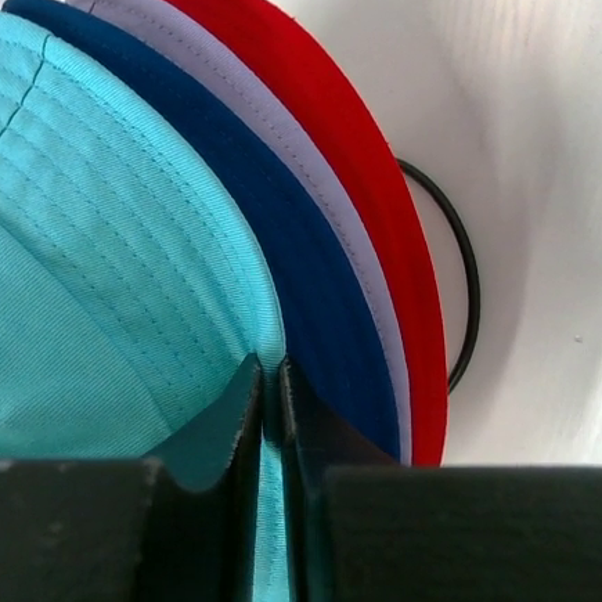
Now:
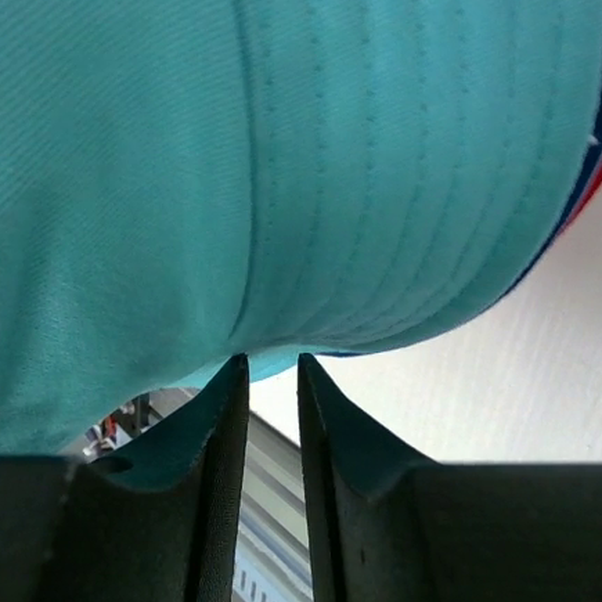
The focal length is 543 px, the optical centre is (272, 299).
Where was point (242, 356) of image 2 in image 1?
on the gripper
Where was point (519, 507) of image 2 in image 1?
on the gripper
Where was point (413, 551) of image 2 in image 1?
on the gripper
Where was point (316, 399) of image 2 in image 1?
on the gripper
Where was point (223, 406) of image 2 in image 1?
on the gripper
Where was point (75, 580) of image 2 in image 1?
on the gripper
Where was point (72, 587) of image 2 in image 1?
on the gripper
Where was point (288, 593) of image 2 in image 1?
out of view
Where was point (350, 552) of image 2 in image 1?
on the gripper
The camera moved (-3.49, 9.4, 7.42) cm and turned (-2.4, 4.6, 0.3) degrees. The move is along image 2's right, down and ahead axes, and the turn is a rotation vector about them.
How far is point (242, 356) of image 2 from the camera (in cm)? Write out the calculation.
Same point in image 1: it moves with the camera, so can't triangulate
Estimated depth ≈ 13.3 cm
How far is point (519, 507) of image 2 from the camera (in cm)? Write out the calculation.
Same point in image 1: it moves with the camera, so can't triangulate
Estimated depth ≈ 3.2 cm
